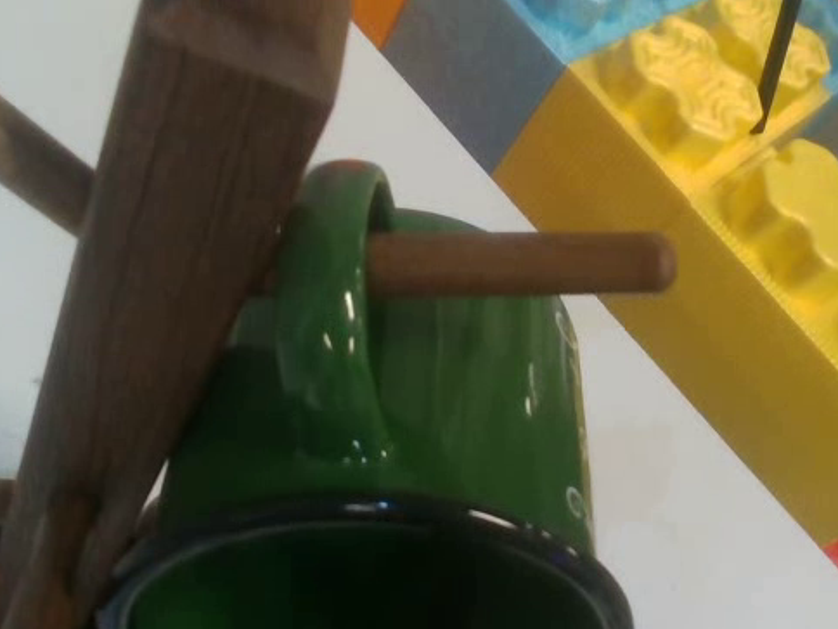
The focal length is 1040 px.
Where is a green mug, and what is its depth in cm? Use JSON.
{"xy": [373, 501], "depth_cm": 15.0}
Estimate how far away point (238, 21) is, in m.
0.117
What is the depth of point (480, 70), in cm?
86.8
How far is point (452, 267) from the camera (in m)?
0.148
